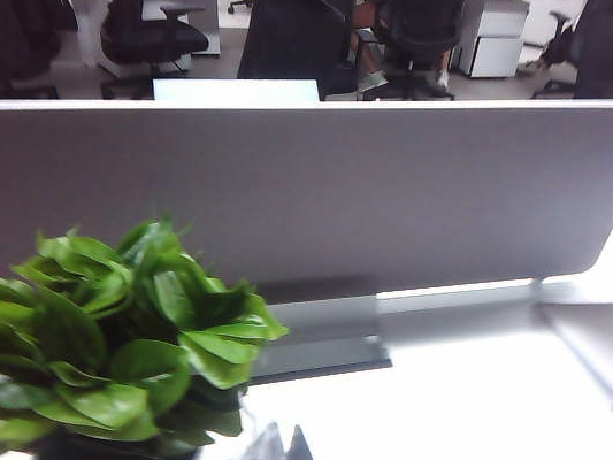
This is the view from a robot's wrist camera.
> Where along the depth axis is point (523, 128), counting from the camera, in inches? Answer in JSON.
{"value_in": 27.9}
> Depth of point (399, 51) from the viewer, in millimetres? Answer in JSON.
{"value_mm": 3428}
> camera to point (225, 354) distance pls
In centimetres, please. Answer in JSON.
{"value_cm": 38.1}
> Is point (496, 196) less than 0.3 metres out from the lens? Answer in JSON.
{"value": false}
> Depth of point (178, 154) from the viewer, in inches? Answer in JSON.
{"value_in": 25.1}
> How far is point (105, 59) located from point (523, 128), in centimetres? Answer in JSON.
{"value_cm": 326.5}
